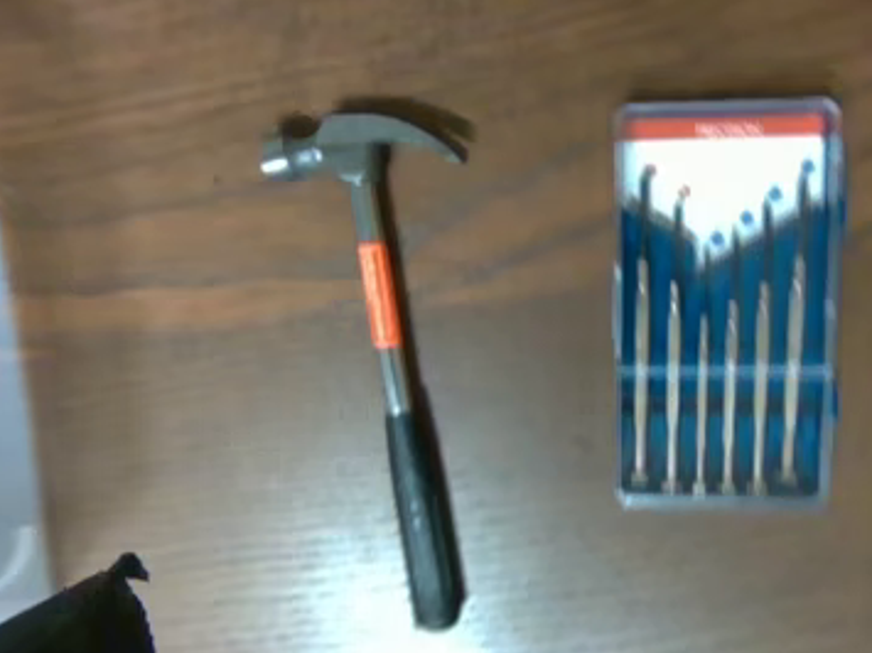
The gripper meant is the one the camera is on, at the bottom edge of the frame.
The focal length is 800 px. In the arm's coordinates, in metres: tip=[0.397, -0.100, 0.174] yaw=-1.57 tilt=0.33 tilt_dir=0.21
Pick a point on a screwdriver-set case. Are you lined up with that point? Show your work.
Screwdriver-set case: at (728, 165)
Going straight down, the gripper lands at: (561, 387)
Error right in the image ≈ 0.054 m
Error up in the image ≈ 0.075 m
Image right, in the arm's axes = (cos(yaw), sin(yaw)) = (cos(-1.57), sin(-1.57)) = (0.001, -1.000)
Image up, in the arm's axes = (-sin(yaw), cos(yaw)) = (1.000, 0.001)
Move = error right × image right + error up × image up = 0.054 × (0.001, -1.000) + 0.075 × (1.000, 0.001) = (0.075, -0.054) m
Target = tip + move = (0.397, -0.100) + (0.075, -0.054) = (0.472, -0.154) m
Distance to move = √(0.075² + (-0.054)²) = 0.092 m
Lined up (within 0.02 m)? 0.092 ≥ 0.02, so no
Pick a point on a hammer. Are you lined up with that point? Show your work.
Hammer: at (350, 141)
Going straight down, the gripper lands at: (561, 387)
Error right in the image ≈ -0.070 m
Error up in the image ≈ 0.083 m
Image right, in the arm's axes = (cos(yaw), sin(yaw)) = (cos(-1.57), sin(-1.57)) = (0.001, -1.000)
Image up, in the arm's axes = (-sin(yaw), cos(yaw)) = (1.000, 0.001)
Move = error right × image right + error up × image up = -0.070 × (0.001, -1.000) + 0.083 × (1.000, 0.001) = (0.083, 0.070) m
Target = tip + move = (0.397, -0.100) + (0.083, 0.070) = (0.480, -0.030) m
Distance to move = √(0.083² + 0.070²) = 0.109 m
Lined up (within 0.02 m)? 0.109 ≥ 0.02, so no
